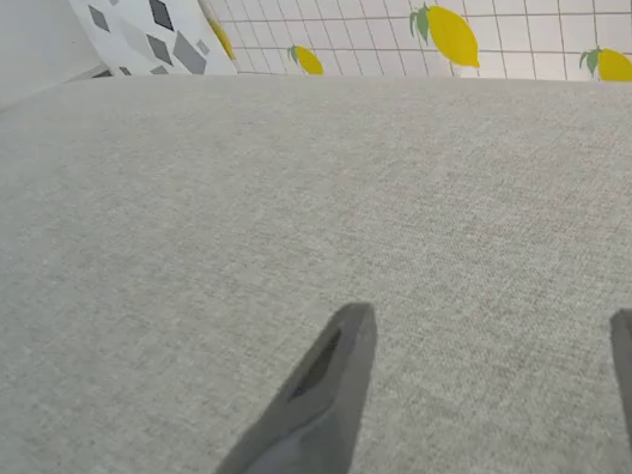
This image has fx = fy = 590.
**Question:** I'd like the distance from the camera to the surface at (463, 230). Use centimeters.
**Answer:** Approximately 18.2 centimeters

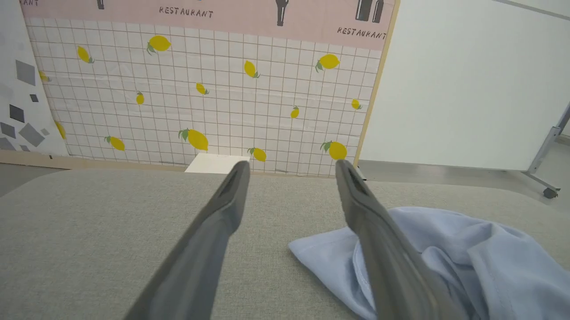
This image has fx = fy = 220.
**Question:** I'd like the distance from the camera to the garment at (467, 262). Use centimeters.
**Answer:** Approximately 20.0 centimeters

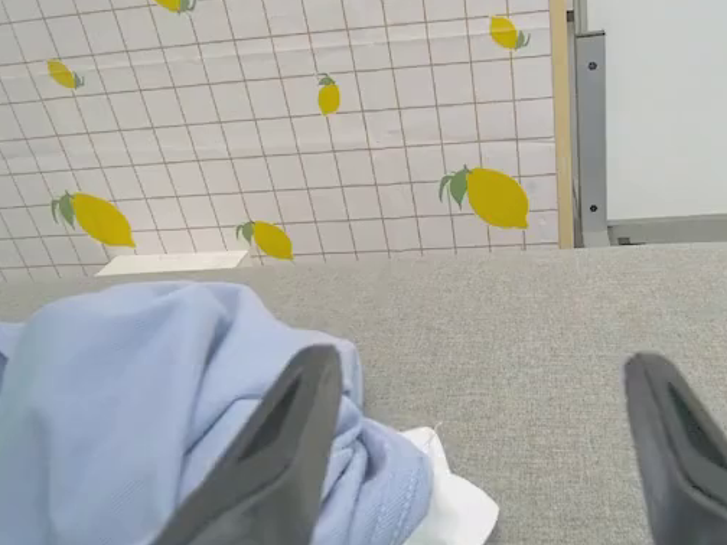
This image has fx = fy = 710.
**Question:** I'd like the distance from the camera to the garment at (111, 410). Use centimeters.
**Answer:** Approximately 23.9 centimeters

